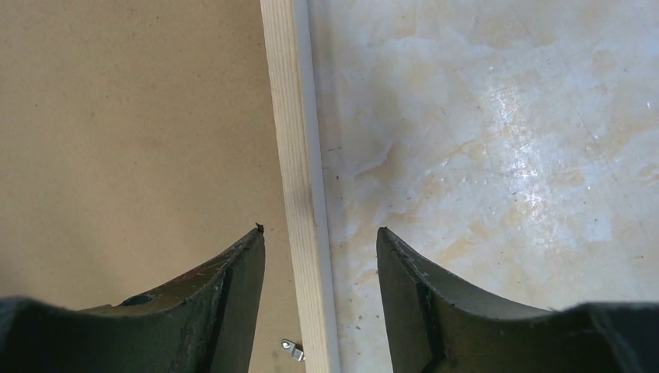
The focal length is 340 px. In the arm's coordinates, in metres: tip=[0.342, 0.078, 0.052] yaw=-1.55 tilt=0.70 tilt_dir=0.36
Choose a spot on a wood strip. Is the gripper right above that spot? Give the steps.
Wood strip: pixel (309, 236)
Spot straight below the gripper: (340, 212)
Gap right in the picture ≈ -0.012 m
Gap up in the picture ≈ -0.010 m
Picture right, in the arm's axes = (cos(yaw), sin(yaw)) = (cos(-1.55), sin(-1.55)) = (0.021, -1.000)
Picture up, in the arm's axes = (-sin(yaw), cos(yaw)) = (1.000, 0.021)
Move = gap right × picture right + gap up × picture up = -0.012 × (0.021, -1.000) + (-0.010) × (1.000, 0.021) = (-0.010, 0.012) m
Goal = tip + move = (0.342, 0.078) + (-0.010, 0.012) = (0.332, 0.090) m
Distance to move = √((-0.010)² + 0.012²) = 0.016 m
Lined up (within 0.02 m)? 0.016 < 0.02, so yes
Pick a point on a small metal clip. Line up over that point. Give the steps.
Small metal clip: pixel (289, 346)
Spot straight below the gripper: (340, 212)
Gap right in the picture ≈ -0.032 m
Gap up in the picture ≈ -0.090 m
Picture right, in the arm's axes = (cos(yaw), sin(yaw)) = (cos(-1.55), sin(-1.55)) = (0.021, -1.000)
Picture up, in the arm's axes = (-sin(yaw), cos(yaw)) = (1.000, 0.021)
Move = gap right × picture right + gap up × picture up = -0.032 × (0.021, -1.000) + (-0.090) × (1.000, 0.021) = (-0.091, 0.030) m
Goal = tip + move = (0.342, 0.078) + (-0.091, 0.030) = (0.251, 0.108) m
Distance to move = √((-0.091)² + 0.030²) = 0.096 m
Already lined up (within 0.02 m)? 0.096 ≥ 0.02, so no
